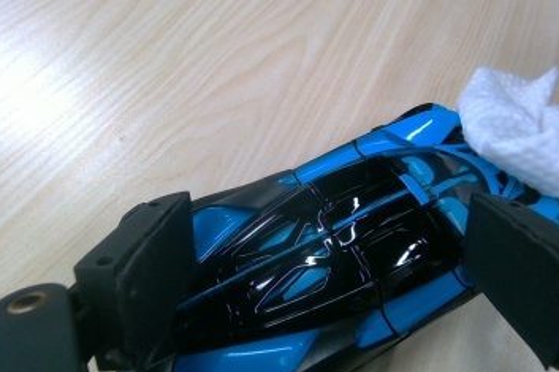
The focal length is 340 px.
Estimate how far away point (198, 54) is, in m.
0.191
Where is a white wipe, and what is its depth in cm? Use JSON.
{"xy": [551, 143], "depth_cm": 9.8}
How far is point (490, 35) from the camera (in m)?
0.197
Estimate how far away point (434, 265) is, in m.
0.098
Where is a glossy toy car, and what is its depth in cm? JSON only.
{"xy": [330, 241], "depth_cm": 9.5}
